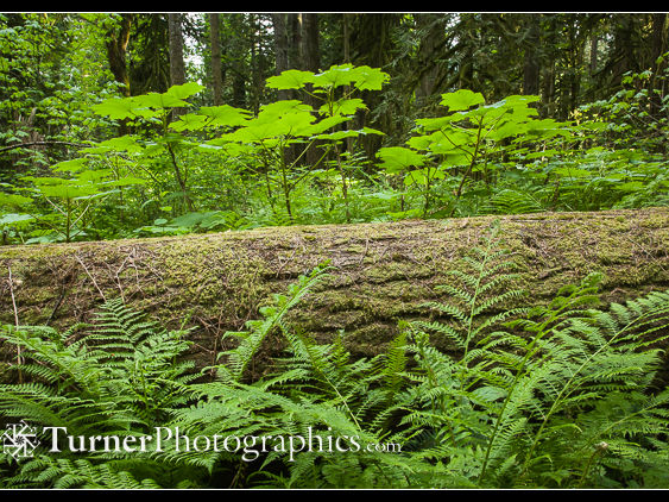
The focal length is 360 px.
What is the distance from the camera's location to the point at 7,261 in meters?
1.77

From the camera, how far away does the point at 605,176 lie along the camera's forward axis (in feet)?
10.7

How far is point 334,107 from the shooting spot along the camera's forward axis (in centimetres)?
317

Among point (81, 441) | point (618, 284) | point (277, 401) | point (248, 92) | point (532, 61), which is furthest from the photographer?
point (248, 92)

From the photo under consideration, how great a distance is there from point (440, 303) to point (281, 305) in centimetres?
72

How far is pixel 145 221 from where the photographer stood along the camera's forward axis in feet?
12.8

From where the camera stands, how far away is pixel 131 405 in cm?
130

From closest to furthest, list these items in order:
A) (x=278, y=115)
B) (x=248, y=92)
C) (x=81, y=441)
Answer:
(x=81, y=441)
(x=278, y=115)
(x=248, y=92)

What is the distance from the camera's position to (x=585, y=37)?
22.5ft

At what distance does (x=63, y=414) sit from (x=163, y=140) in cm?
217

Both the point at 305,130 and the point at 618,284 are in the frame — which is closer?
the point at 618,284

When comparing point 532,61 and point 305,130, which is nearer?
point 305,130

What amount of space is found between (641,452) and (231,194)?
13.0ft

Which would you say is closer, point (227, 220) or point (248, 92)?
point (227, 220)

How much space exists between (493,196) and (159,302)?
2.53m

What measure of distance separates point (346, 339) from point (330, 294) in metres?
0.22

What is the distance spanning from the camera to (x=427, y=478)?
1.03 meters

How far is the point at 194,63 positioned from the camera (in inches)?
513

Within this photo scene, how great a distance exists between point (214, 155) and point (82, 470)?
3705 mm

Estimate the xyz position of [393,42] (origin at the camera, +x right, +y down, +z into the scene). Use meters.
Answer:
(1.46, -5.11, 8.70)

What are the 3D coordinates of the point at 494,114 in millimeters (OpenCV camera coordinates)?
(1253, -1062, 2773)

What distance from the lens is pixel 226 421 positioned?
1086 mm

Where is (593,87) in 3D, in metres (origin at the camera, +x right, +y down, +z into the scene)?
(5.83, -3.68, 8.00)
